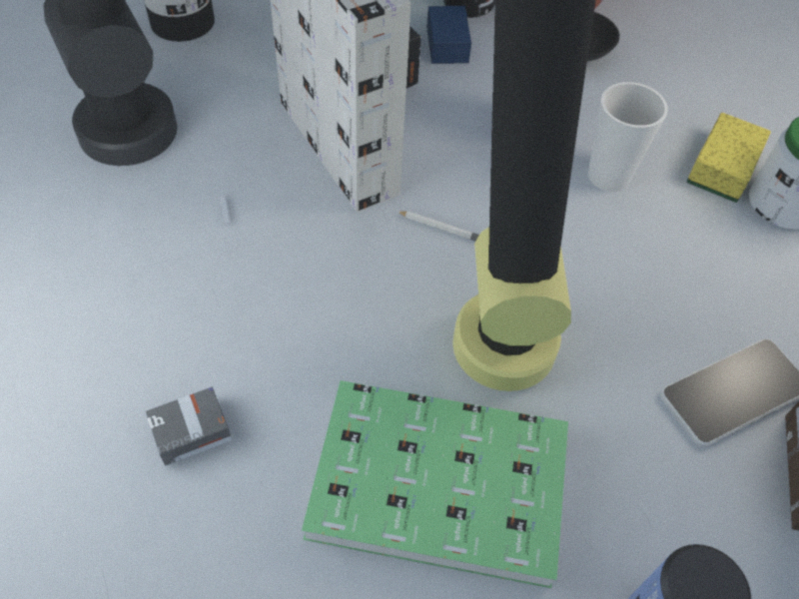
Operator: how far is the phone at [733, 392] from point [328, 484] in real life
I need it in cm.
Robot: 41.4 centimeters.
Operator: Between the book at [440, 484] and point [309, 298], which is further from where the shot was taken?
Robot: Point [309, 298].
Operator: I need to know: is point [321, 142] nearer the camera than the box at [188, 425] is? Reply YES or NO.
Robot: NO.
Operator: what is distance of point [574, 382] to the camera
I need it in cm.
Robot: 83.5 centimeters.
